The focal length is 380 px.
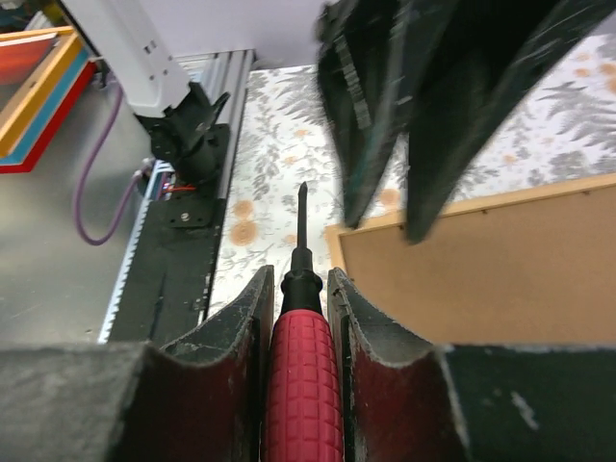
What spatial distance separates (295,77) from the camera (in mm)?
672

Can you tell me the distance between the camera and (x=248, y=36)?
2.344 ft

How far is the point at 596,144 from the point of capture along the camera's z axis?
1.659 ft

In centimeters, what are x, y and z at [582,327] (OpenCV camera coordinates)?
(28.2, 9.7, 38.1)

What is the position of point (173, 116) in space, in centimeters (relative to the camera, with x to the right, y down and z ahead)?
(-15.4, -13.4, 43.5)

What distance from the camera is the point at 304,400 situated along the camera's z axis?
94 millimetres

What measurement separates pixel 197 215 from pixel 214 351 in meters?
0.472

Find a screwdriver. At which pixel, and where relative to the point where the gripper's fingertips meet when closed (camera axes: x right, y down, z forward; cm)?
(303,370), offset (0.1, 1.9, -4.8)

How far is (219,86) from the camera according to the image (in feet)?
2.249

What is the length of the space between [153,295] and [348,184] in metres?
0.393

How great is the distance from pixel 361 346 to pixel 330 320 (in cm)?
5.7

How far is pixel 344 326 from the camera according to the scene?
95 millimetres

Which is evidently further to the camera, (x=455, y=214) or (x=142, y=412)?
(x=455, y=214)

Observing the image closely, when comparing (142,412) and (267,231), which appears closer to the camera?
(142,412)

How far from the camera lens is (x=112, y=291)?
1.593 ft

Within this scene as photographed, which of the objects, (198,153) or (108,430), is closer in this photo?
(108,430)

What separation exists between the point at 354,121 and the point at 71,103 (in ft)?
2.401

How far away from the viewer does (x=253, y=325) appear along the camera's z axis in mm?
93
